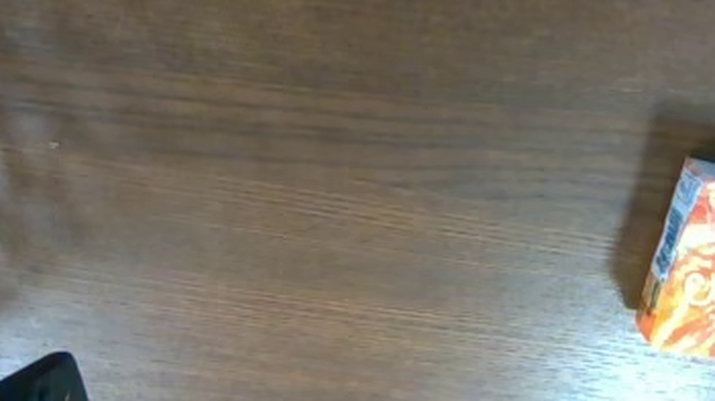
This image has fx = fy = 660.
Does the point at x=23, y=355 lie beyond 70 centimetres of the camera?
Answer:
No
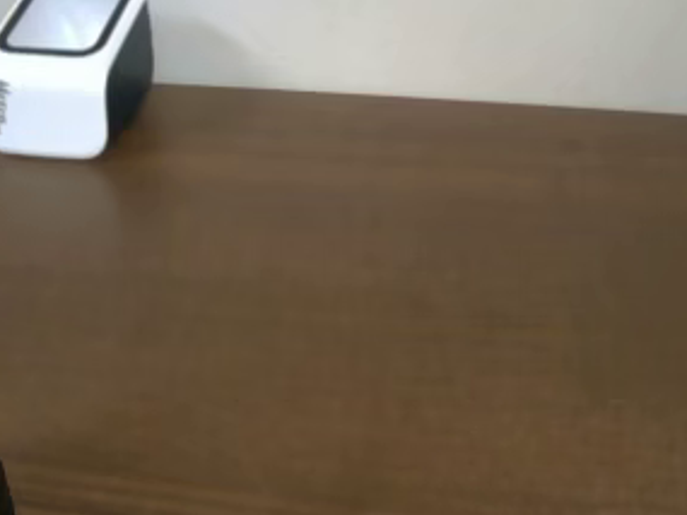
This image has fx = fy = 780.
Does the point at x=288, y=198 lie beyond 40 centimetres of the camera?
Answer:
Yes
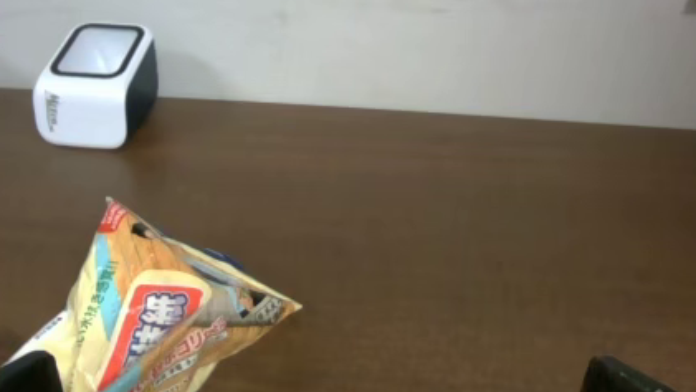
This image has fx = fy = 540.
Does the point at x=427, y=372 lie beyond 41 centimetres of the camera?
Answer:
No
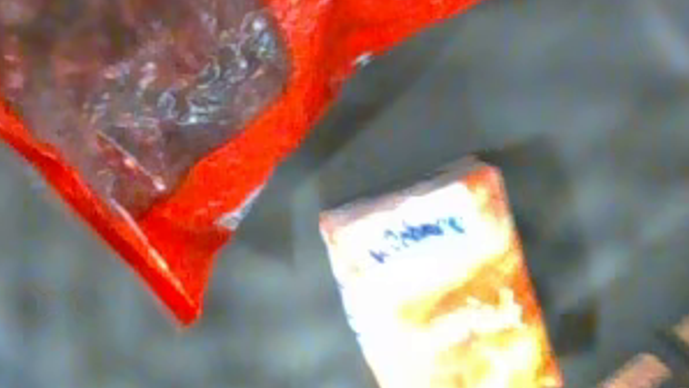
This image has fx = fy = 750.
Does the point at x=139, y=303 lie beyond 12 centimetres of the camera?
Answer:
Yes
